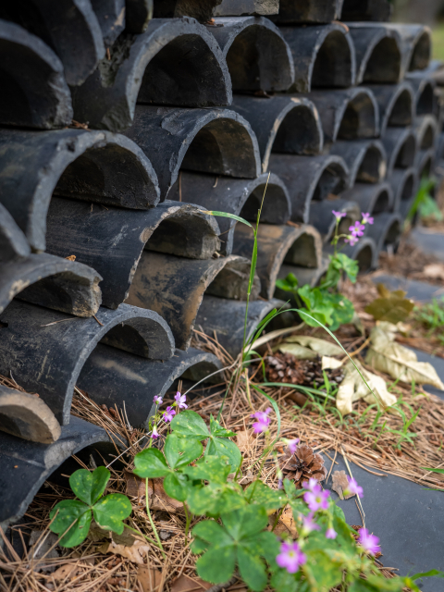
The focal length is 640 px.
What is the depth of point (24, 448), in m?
0.478
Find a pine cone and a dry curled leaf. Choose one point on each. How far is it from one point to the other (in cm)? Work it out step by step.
Pine cone: at (302, 465), depth ≈ 55.1 cm
Dry curled leaf: at (362, 389), depth ≈ 67.8 cm
Offset across the image ≈ 9.2 cm
Depth offset = 67.8 − 55.1 = 12.7 cm
Total distance = √(offset across the image² + depth offset²) = √(9.2² + 12.7²) = 15.7 cm
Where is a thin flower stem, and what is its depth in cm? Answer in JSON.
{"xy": [152, 521], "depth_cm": 48.1}
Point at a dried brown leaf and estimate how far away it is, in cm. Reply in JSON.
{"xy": [128, 551], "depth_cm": 47.2}
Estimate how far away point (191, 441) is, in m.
0.485
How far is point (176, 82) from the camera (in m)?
0.571
